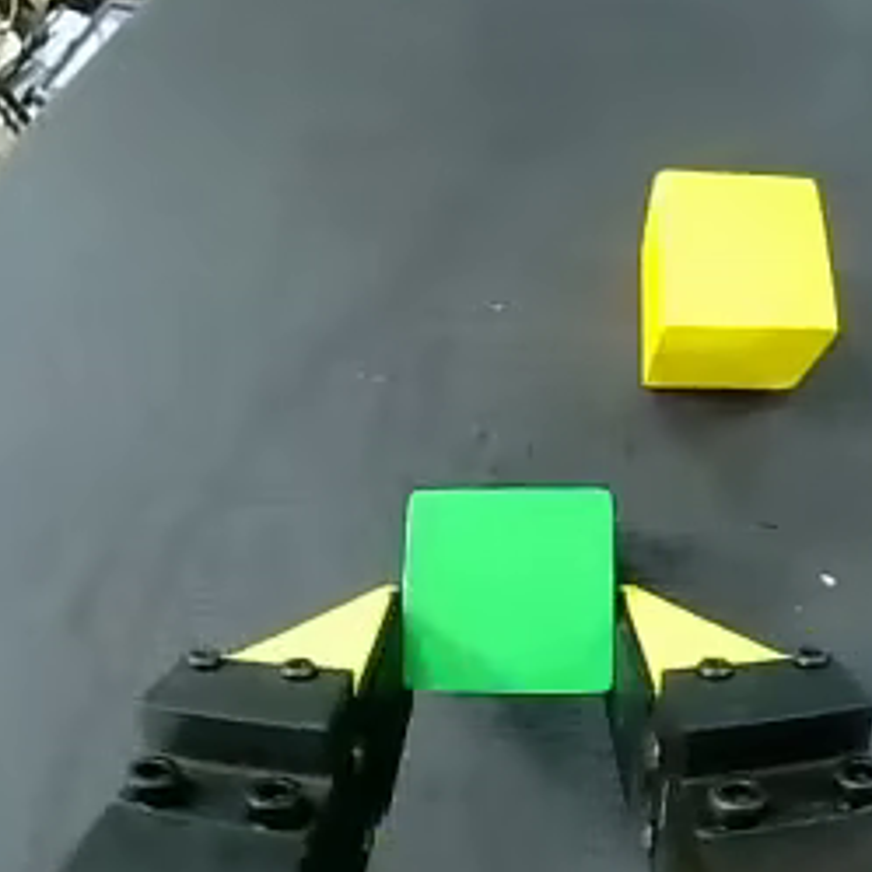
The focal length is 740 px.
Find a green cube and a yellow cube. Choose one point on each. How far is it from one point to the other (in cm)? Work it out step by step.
Green cube: pixel (506, 565), depth ≈ 10.1 cm
Yellow cube: pixel (740, 299), depth ≈ 11.4 cm
Offset across the image ≈ 5.3 cm
Depth offset = 11.4 − 10.1 = 1.3 cm
Total distance = √(offset across the image² + depth offset²) = √(5.3² + 1.3²) = 5.5 cm
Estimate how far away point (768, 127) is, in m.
0.16
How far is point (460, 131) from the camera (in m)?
0.17
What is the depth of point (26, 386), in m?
0.15
